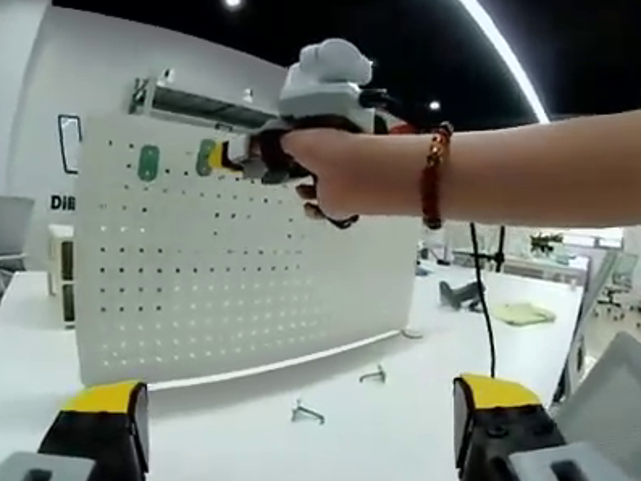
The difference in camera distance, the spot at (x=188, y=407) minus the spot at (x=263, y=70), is -2.82 m.
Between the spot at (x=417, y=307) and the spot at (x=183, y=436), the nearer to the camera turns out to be the spot at (x=183, y=436).
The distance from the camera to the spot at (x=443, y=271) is 1.88 m.
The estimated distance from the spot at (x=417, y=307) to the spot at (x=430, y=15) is 2.88 m.
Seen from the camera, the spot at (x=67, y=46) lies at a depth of 1.84 m.
